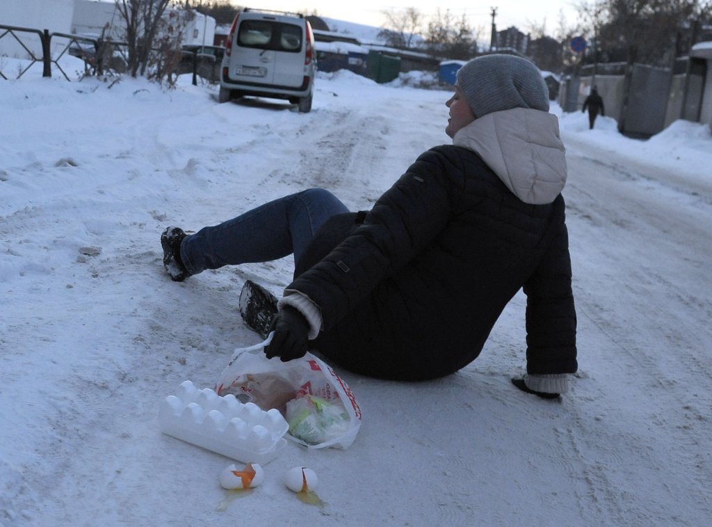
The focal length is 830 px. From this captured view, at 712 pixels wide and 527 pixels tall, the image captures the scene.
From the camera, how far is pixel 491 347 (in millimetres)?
3840

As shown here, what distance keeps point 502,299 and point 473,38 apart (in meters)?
67.2

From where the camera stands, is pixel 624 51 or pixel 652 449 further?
pixel 624 51

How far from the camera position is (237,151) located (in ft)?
28.7

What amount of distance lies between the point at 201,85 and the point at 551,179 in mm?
18333

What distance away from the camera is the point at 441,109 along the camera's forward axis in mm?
23406

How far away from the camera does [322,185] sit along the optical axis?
7.50 metres

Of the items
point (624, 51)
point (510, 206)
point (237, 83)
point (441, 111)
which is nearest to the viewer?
point (510, 206)

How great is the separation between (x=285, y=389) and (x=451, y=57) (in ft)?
212

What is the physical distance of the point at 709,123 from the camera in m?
19.6

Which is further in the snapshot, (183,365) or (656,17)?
(656,17)

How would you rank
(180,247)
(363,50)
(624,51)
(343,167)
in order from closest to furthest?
(180,247), (343,167), (624,51), (363,50)

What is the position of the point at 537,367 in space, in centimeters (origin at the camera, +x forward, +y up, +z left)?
(311, -39, -68)

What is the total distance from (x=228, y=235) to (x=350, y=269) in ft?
3.71

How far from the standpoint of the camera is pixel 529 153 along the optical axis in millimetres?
2619

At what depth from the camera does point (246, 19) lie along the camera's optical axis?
16312mm

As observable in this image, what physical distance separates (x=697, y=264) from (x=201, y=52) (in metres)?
18.8

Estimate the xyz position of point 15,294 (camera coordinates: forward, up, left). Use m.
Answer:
(3.33, -0.12, 1.37)

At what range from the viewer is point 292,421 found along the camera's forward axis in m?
2.52

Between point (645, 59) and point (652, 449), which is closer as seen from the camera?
point (652, 449)

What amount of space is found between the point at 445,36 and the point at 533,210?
2648 inches

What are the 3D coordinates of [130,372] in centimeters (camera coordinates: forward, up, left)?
(273, -36, 75)

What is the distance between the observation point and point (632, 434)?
9.87 ft
